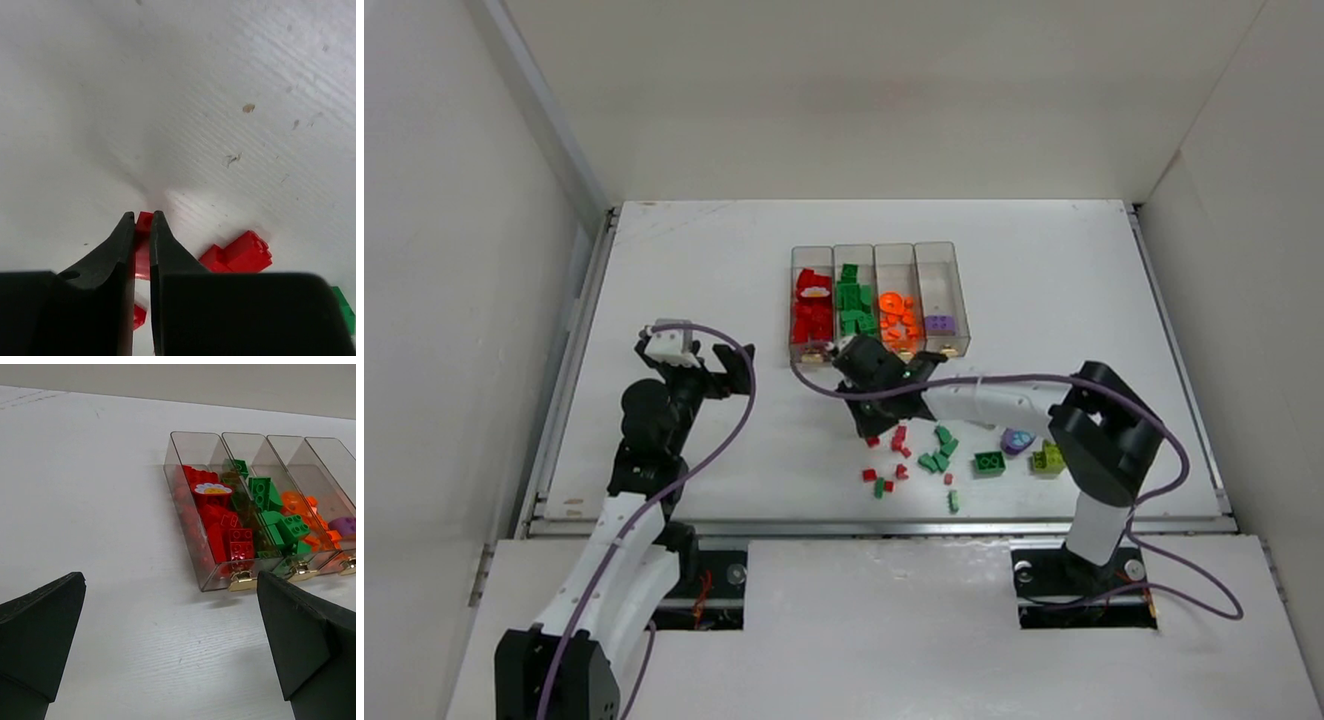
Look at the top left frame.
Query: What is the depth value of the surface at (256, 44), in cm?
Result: roughly 13.5cm
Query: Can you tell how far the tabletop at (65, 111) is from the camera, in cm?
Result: roughly 15.2cm
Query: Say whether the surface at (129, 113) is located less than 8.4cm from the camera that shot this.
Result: no
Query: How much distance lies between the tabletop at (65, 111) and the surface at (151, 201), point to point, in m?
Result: roughly 0.069m
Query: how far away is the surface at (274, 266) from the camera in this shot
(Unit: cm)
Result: roughly 18.5cm
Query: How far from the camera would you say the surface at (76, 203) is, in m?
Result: roughly 0.175m
